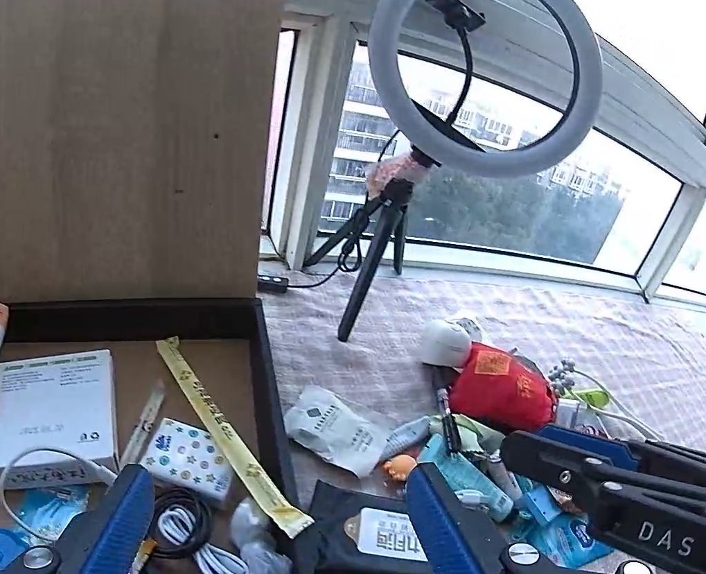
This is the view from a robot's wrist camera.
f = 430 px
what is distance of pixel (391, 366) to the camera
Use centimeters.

Roughly 47.2cm.

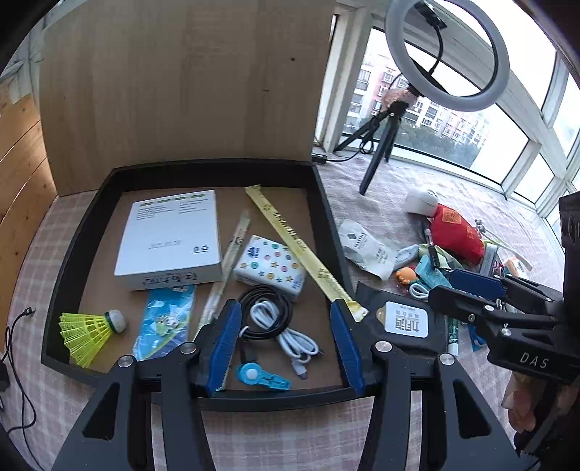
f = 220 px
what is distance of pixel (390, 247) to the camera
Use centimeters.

Roughly 30.2cm.

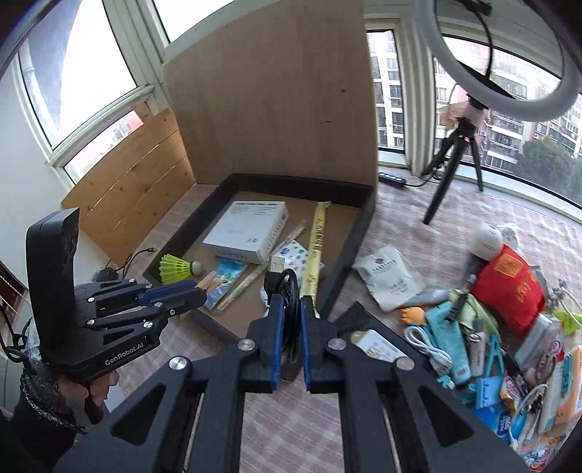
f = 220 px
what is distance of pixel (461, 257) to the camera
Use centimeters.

Roughly 27.3cm.

